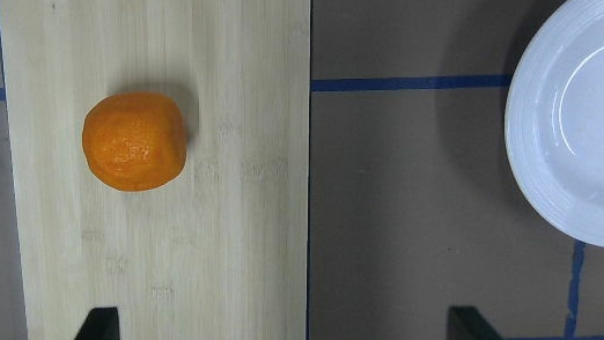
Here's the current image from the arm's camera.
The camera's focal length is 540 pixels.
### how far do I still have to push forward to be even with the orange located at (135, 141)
0.206 meters

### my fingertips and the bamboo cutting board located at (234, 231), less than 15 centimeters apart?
no

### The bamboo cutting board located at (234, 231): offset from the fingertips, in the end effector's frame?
left 0.015 meters, down 0.058 meters, forward 0.281 meters

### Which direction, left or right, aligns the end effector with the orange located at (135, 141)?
left

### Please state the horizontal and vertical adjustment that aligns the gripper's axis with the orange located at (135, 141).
left 0.081 meters, up 0.027 meters

